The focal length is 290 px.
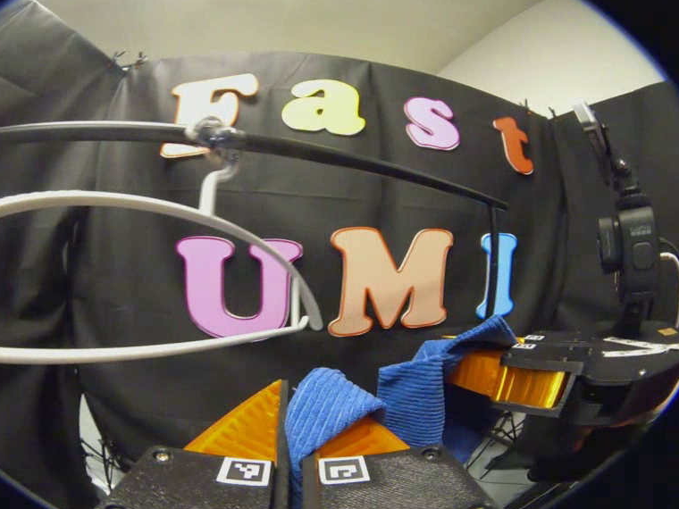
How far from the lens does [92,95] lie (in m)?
0.508

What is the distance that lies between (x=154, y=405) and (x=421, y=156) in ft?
3.633

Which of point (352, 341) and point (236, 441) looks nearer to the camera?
point (236, 441)

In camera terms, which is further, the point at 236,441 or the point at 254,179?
the point at 254,179

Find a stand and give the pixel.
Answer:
(626, 247)

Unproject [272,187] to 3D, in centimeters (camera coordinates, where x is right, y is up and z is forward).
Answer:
(-15.5, 18.3, 64.7)

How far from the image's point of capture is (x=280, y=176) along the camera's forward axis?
651mm

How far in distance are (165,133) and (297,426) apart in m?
0.209

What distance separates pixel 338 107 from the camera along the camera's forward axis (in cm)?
69.2

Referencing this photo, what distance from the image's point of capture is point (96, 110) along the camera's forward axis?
0.550m

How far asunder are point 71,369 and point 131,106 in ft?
3.192

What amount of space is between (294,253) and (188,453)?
23.11 inches

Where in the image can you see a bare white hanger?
[99,283]

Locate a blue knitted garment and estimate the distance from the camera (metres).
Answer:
(322, 408), 0.101 metres

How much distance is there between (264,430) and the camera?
87mm

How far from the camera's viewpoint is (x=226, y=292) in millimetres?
632

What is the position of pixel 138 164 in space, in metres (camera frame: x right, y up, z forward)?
(-0.550, 0.289, 0.613)

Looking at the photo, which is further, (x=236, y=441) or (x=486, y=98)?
(x=486, y=98)

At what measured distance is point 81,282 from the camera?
1.817 feet

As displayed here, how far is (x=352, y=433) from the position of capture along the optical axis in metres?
0.090

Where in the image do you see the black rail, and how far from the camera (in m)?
[349,163], 0.252 m
